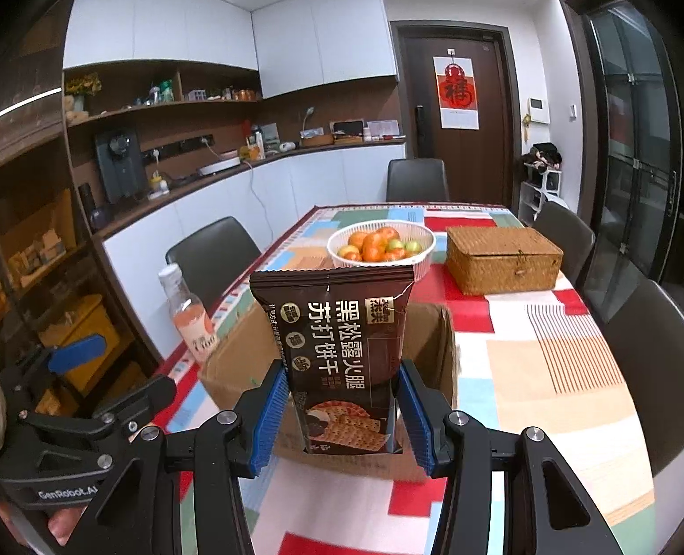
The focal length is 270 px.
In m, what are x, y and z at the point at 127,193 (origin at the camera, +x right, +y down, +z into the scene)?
(-1.082, -0.444, 1.018)

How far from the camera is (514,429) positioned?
0.261m

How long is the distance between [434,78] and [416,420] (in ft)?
8.220

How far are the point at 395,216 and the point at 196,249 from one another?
0.736 metres

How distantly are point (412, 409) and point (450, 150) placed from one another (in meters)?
2.446

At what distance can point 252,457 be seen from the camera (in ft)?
0.202

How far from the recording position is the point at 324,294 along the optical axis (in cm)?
9.7

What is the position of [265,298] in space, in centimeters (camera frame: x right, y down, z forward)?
(-2.8, 0.8, 9.9)

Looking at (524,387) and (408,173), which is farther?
(408,173)

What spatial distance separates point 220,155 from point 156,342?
1312 millimetres

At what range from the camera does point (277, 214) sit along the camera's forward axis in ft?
6.113

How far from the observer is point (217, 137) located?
5.671ft

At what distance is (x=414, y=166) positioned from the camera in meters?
1.589

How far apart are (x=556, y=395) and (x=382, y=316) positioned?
38.5 centimetres

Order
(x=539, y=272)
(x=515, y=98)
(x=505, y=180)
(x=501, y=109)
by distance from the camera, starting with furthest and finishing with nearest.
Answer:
(x=505, y=180)
(x=501, y=109)
(x=515, y=98)
(x=539, y=272)

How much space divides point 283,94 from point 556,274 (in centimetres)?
210.9

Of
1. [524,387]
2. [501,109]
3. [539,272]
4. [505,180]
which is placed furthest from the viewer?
[505,180]

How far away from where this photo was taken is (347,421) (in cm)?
11.1

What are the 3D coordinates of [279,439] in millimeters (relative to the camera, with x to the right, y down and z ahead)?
(-65, 166, 240)

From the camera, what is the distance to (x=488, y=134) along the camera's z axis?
1.863 meters

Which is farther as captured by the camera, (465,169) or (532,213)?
(465,169)

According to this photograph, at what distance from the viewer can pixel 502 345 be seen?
38.9 cm
